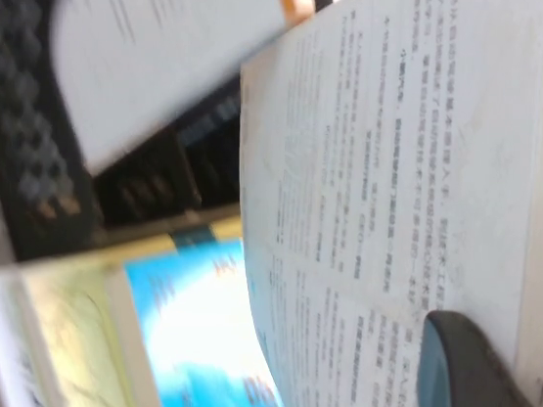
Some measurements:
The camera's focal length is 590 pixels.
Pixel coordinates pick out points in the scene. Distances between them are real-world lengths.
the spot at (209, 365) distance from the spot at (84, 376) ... 7.9 cm.
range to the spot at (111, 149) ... 33.8 cm.
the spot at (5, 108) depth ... 40.1 cm.
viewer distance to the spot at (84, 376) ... 35.1 cm.
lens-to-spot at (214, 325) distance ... 39.8 cm.
